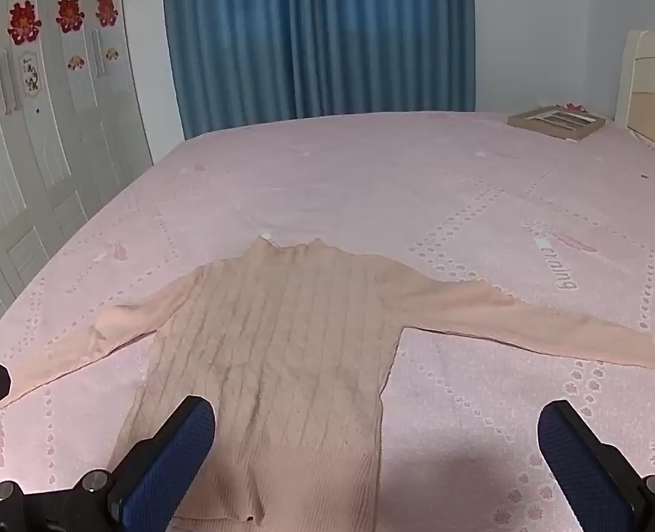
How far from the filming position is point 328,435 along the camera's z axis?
0.389 meters

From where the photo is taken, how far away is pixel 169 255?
0.789 meters

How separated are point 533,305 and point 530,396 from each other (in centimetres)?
17.7

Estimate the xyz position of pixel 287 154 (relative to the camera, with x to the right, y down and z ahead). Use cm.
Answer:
(-14.1, -37.6, 125.2)

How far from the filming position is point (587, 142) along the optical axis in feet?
3.913

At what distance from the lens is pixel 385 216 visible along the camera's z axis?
805 mm

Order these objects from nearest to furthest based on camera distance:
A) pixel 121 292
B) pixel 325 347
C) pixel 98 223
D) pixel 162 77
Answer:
pixel 325 347
pixel 121 292
pixel 98 223
pixel 162 77

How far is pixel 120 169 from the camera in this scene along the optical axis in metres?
2.177

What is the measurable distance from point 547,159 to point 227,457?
1179mm

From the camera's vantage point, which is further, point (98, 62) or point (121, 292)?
point (98, 62)

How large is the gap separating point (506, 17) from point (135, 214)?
217.8 cm

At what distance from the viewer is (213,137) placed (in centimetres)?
166.5

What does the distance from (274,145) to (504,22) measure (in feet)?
5.296

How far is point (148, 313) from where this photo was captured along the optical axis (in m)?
0.625

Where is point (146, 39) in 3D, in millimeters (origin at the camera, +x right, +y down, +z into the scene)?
(-1271, -1535, 2053)

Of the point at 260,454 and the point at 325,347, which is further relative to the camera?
the point at 325,347

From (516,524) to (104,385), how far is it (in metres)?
0.572

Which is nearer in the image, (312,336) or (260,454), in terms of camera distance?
(260,454)

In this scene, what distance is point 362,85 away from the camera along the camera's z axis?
2.113 m

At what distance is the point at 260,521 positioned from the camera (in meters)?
0.312

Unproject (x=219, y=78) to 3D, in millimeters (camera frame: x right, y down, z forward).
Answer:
(-710, -1189, 2156)

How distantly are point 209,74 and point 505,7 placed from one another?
6.035 feet

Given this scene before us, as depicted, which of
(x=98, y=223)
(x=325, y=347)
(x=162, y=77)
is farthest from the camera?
(x=162, y=77)
